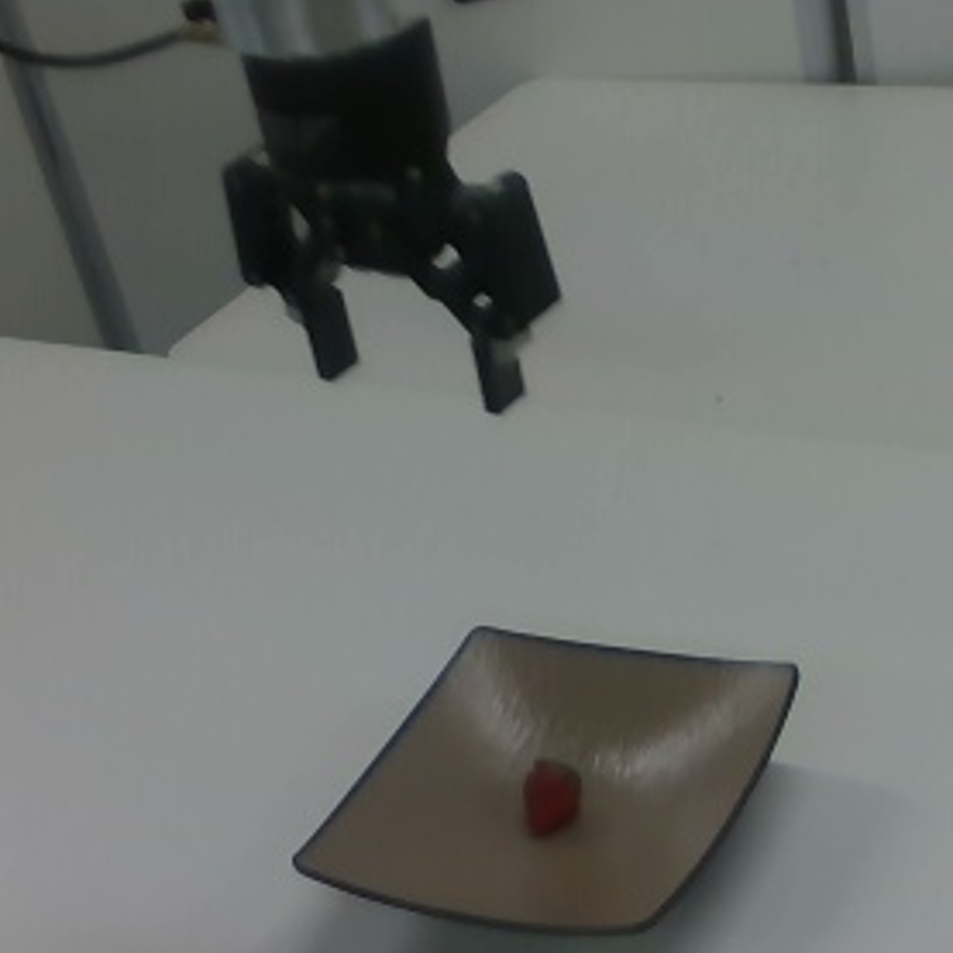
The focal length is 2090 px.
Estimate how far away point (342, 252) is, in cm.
86.5
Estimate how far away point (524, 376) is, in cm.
87.1
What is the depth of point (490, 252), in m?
0.818
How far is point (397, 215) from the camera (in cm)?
83.5
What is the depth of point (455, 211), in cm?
82.6
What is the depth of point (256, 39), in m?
0.775
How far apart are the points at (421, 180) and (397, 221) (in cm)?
2.4
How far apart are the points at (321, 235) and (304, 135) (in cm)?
6.1
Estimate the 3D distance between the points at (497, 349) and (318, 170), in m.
0.104
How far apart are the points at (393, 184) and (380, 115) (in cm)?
3.6
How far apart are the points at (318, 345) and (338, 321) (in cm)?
1.6
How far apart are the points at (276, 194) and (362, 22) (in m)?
0.125
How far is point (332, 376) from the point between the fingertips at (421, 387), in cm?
4.4
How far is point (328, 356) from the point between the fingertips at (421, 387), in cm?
4.5
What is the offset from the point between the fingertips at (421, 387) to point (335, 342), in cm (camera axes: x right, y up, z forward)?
-3.9, 2.0, 1.3
